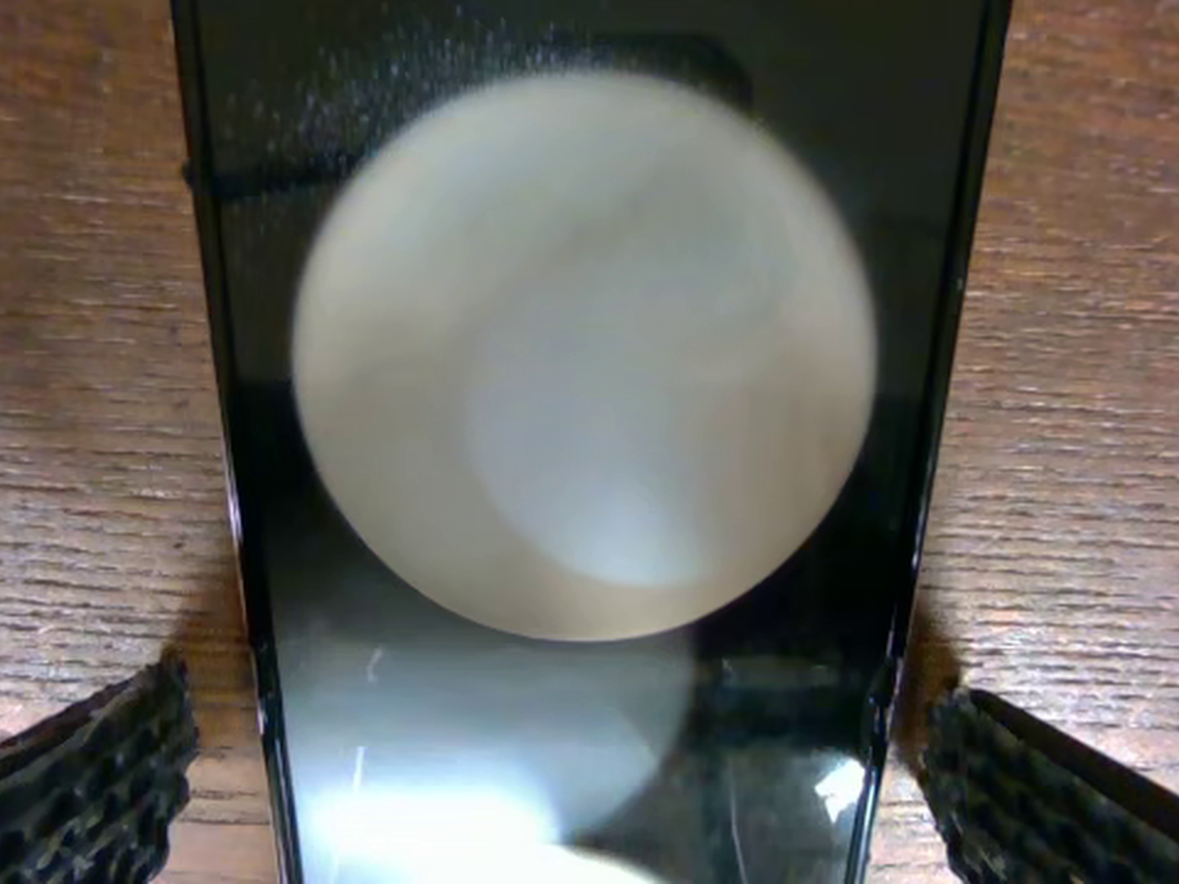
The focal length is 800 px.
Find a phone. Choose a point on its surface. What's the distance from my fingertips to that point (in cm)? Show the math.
Where the fingertips would meet: pixel (568, 727), depth ≈ 9.5 cm
Phone: pixel (686, 737), depth ≈ 9.7 cm
Forward = object depth - fingertip depth = 9.7 - 9.5 = 0.2 cm
Right of the fingertips ≈ 1.4 cm
Down from the fingertips ≈ 0.2 cm
Straight-line distance = √(forward² + right² + down²) = √(0.2² + 1.4² + 0.2²) = 1.4 cm
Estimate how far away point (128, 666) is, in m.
0.10
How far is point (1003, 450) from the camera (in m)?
0.09
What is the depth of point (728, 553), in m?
0.09
